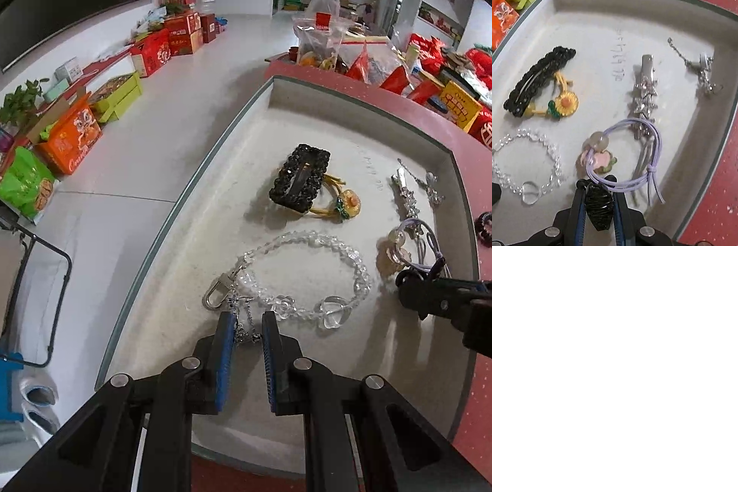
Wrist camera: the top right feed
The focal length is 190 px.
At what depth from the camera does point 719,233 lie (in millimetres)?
103

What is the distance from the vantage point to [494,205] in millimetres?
144

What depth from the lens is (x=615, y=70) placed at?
0.502ft

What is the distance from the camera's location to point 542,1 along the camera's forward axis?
6.91 inches

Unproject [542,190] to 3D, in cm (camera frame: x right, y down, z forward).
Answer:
(-5.7, 5.3, 13.7)

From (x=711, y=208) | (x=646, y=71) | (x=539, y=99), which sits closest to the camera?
(x=711, y=208)

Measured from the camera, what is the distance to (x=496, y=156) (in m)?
0.16

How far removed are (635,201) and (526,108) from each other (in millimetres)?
115

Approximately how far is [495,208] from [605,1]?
232mm

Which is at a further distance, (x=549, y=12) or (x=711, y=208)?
(x=549, y=12)

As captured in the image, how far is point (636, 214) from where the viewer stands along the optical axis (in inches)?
3.42

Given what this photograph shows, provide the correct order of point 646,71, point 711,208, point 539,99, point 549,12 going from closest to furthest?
point 711,208 < point 646,71 < point 539,99 < point 549,12

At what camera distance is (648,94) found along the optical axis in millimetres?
134

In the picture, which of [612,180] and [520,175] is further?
[520,175]

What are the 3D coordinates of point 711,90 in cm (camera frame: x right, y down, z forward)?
(7.3, -2.6, 13.1)

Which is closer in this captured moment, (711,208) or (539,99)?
(711,208)

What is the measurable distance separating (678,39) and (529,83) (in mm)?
134

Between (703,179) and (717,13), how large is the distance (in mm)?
132

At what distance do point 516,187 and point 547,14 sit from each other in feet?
0.63

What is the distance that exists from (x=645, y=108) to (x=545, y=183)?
95mm

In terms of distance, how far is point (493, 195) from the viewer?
133 millimetres

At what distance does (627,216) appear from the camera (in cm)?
8.3

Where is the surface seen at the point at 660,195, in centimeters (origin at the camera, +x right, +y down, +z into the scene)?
(3.0, 4.6, 11.5)
